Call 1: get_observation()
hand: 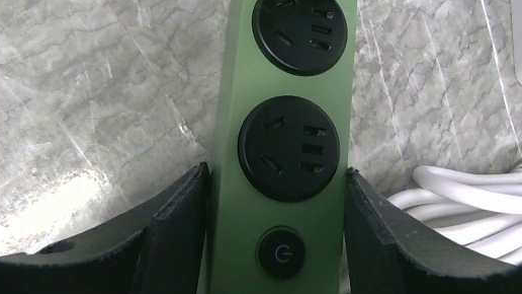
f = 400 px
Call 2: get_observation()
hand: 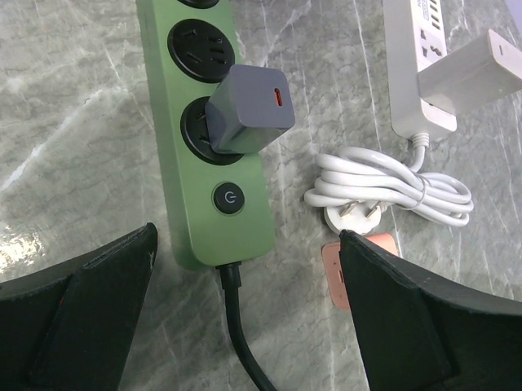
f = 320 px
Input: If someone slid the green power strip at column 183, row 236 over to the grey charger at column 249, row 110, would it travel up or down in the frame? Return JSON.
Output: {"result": "up"}
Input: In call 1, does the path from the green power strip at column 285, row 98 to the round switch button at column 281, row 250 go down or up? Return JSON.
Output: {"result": "down"}
